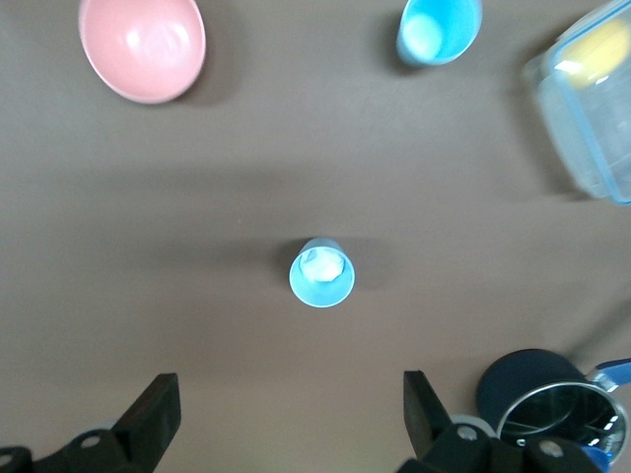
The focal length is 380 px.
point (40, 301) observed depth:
55.3 centimeters.
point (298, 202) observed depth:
50.8 centimeters.
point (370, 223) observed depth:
51.4 centimeters.
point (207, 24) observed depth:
45.2 centimeters.
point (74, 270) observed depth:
53.9 centimeters.
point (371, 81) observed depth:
46.6 centimeters.
